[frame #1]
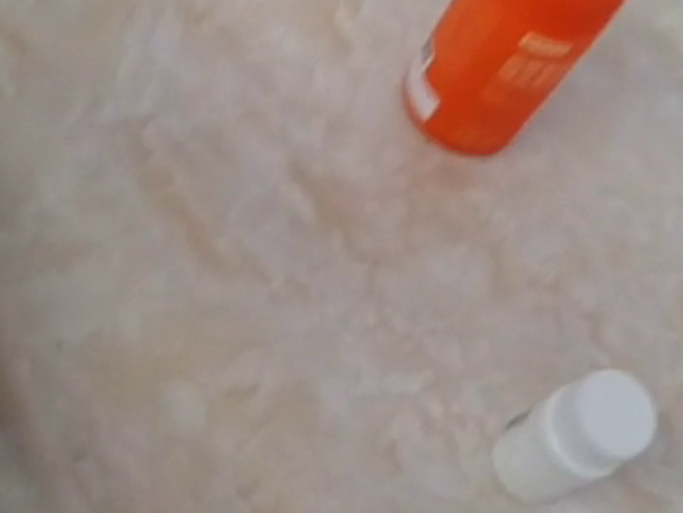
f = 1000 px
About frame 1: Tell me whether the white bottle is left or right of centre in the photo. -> right
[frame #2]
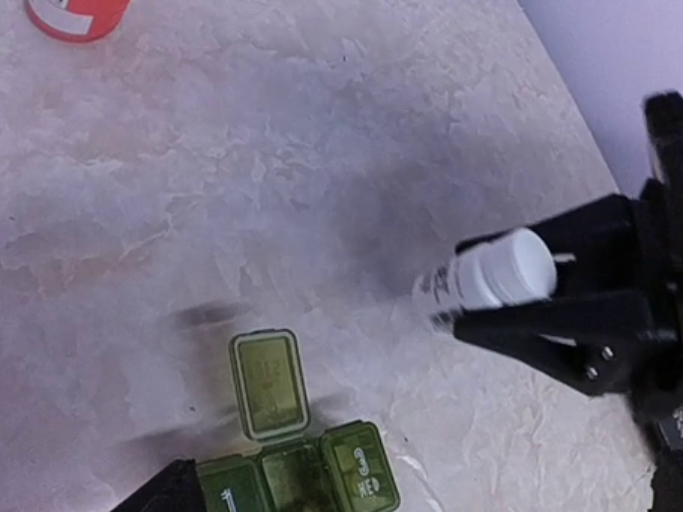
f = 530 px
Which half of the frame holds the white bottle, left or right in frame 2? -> right
